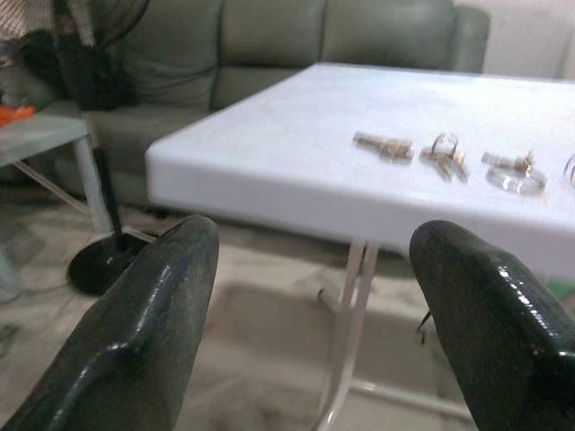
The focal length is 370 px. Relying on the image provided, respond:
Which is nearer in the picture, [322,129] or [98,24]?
[322,129]

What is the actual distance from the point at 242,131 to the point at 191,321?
31.8cm

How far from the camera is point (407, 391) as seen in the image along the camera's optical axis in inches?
34.73

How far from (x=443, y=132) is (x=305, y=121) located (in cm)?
15.5

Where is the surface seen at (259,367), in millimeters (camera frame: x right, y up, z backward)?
(-72, -401, -925)

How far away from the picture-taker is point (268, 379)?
2.947ft

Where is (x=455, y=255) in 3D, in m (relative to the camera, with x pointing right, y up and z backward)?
(0.037, -0.010, -0.079)

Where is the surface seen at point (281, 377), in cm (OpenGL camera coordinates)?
(-1.4, -41.6, -90.2)

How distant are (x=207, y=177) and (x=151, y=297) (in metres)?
0.23

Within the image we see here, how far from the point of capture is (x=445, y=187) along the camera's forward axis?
277mm

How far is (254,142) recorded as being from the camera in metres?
0.35

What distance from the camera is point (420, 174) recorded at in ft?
0.97

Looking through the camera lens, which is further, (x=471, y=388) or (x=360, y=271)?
(x=360, y=271)

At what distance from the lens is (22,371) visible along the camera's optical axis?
0.89 meters

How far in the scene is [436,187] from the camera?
0.28 metres

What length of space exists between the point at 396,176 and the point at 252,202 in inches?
4.58

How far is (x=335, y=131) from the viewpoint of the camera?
1.300ft

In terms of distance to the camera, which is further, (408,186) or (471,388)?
(408,186)

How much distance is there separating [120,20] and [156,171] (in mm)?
825

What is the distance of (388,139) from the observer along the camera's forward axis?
0.38 meters

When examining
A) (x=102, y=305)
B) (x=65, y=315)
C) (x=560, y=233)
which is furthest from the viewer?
(x=65, y=315)

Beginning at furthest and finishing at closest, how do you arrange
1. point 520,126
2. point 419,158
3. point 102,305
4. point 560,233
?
point 520,126 > point 419,158 > point 560,233 > point 102,305

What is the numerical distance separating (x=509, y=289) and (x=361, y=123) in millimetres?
392
